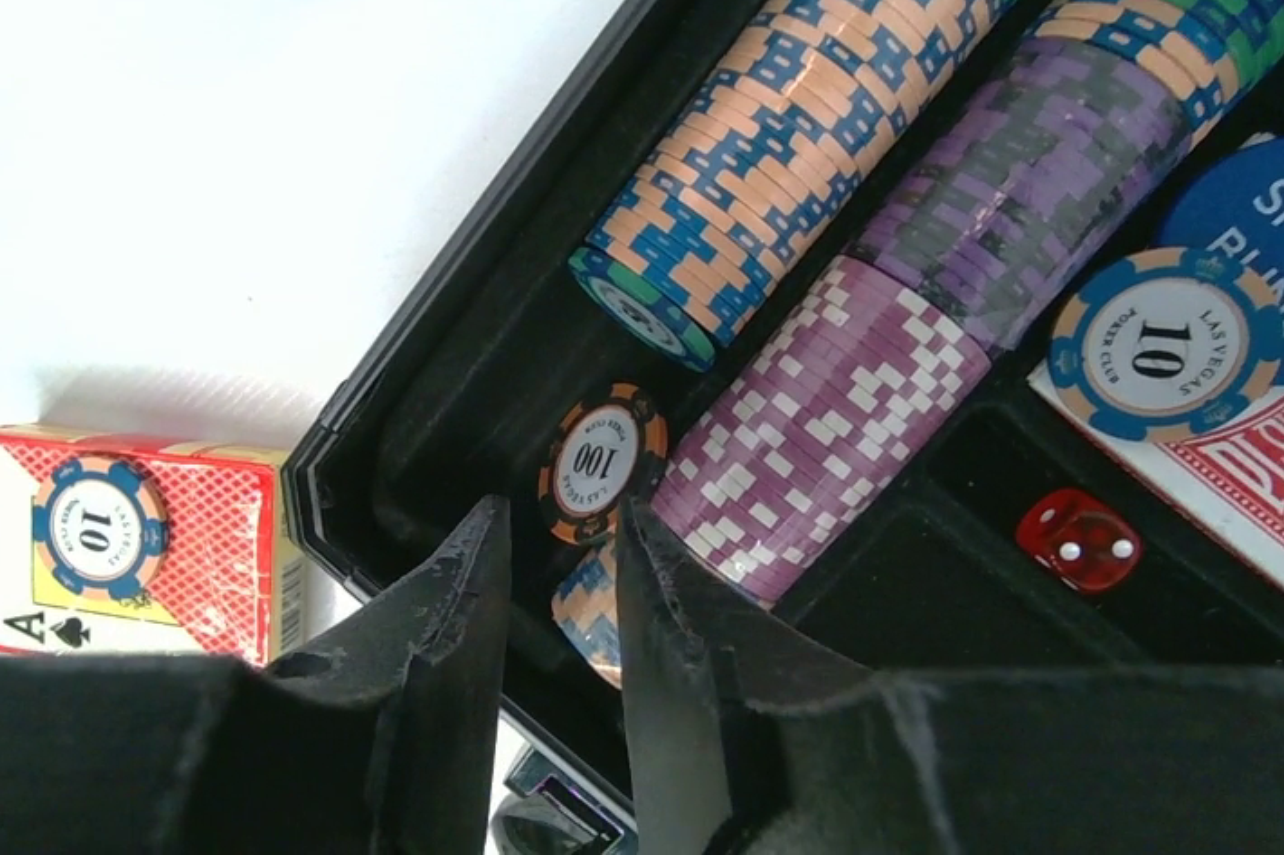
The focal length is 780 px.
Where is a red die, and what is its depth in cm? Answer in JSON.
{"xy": [1078, 539], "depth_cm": 17.3}
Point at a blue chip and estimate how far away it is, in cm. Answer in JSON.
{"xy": [96, 523], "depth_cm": 20.9}
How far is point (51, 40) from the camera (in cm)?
21.8
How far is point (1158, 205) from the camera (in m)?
0.16
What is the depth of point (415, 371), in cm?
17.5
